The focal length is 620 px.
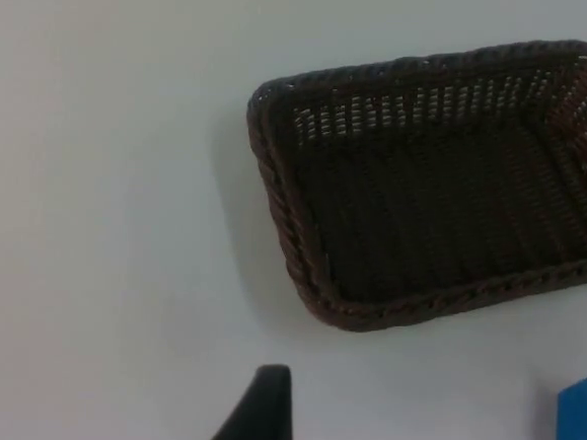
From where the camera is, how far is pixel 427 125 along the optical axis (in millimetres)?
503

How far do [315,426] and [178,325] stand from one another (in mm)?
110

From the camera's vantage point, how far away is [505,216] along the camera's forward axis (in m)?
0.47

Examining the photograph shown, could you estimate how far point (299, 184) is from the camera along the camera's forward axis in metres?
0.47

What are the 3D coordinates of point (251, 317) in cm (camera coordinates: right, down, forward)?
(-2.8, 6.6, 42.0)

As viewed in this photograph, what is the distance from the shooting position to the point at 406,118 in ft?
1.63

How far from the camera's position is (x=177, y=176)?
0.47 metres

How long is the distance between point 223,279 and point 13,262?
0.458 feet

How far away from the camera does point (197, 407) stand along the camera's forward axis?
0.39 metres

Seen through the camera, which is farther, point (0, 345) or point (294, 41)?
point (294, 41)

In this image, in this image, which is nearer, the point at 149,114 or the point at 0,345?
the point at 0,345

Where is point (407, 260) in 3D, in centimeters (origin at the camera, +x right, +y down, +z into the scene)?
(8.2, 2.9, 44.4)

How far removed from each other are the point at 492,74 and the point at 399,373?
9.66 inches

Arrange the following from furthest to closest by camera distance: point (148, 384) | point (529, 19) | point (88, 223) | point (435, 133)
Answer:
point (529, 19) → point (435, 133) → point (88, 223) → point (148, 384)

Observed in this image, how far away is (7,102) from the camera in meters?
0.49

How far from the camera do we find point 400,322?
14.55 inches

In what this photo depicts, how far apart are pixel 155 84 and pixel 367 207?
201 mm

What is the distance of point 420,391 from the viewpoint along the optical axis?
40.5 cm

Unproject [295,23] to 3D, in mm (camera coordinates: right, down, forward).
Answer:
(2, -176, 566)

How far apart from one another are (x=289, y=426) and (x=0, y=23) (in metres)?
0.50

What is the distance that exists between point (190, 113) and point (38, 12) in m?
0.17

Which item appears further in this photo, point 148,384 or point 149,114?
point 149,114

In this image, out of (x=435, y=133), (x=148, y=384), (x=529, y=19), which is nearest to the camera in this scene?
(x=148, y=384)
